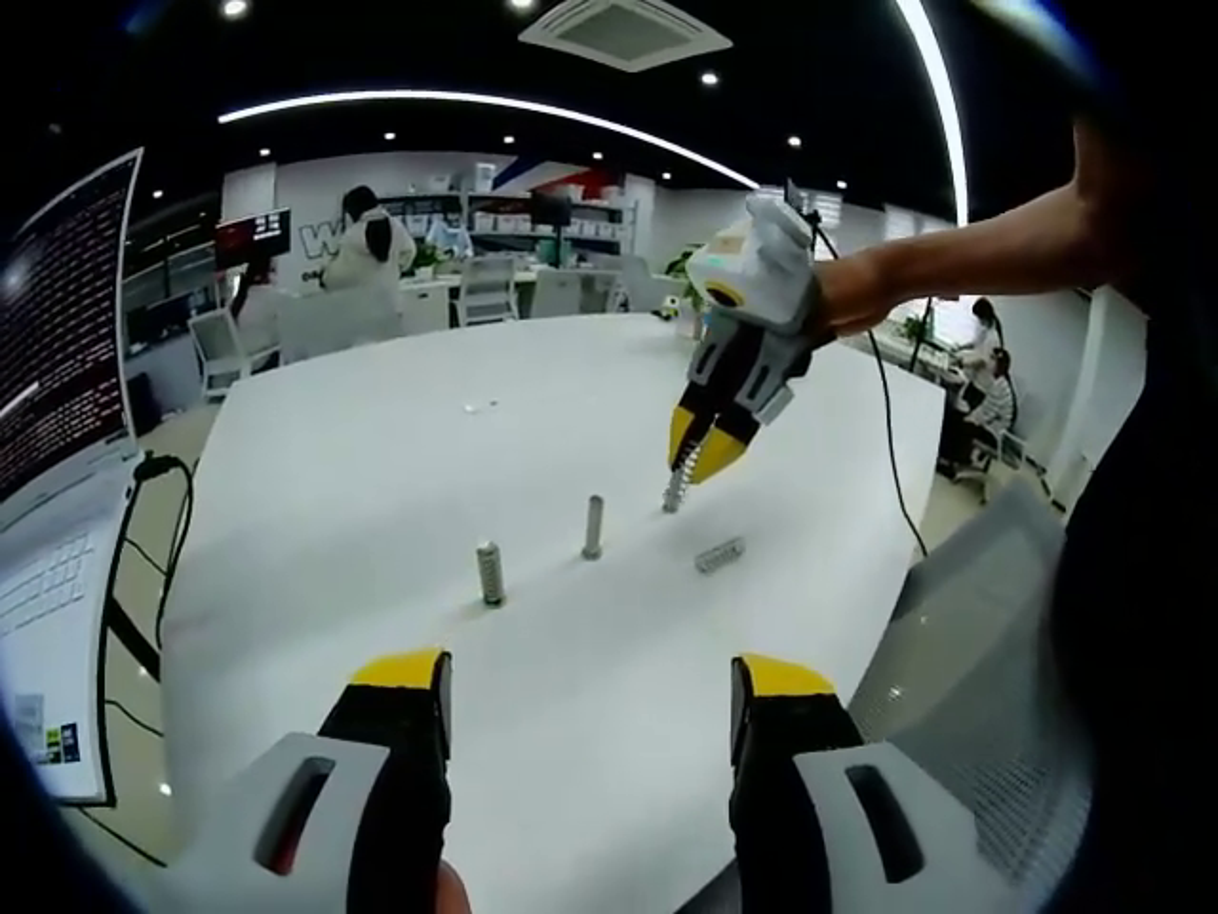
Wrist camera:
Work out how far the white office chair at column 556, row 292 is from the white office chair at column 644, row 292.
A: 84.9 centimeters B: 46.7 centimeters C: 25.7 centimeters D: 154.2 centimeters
B: 46.7 centimeters
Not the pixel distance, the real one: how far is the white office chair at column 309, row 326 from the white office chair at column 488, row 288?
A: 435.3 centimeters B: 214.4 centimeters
B: 214.4 centimeters
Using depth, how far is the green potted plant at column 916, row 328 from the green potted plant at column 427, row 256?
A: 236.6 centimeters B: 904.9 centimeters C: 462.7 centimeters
C: 462.7 centimeters
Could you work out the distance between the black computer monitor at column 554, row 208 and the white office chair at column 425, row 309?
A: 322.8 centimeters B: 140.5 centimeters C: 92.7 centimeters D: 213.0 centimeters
D: 213.0 centimeters
